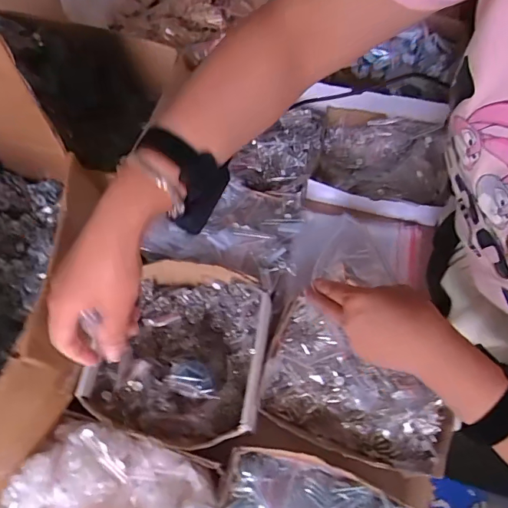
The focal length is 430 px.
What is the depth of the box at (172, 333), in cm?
56.5
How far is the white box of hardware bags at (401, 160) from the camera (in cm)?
69.8
